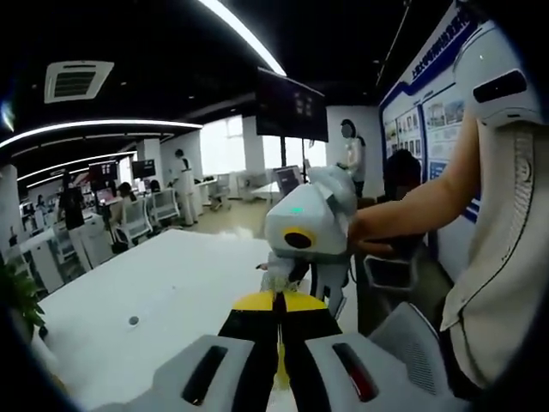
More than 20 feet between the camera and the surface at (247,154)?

no

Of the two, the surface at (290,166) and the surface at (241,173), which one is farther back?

The surface at (241,173) lies farther out.

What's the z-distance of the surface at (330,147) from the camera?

Close to 14.3 feet.

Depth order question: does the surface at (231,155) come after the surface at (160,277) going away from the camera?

yes

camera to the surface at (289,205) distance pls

0.5 feet from the camera.

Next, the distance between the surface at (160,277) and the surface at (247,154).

The distance is about 15.8 feet.

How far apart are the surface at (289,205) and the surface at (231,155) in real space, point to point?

Roughly 17.7 feet.

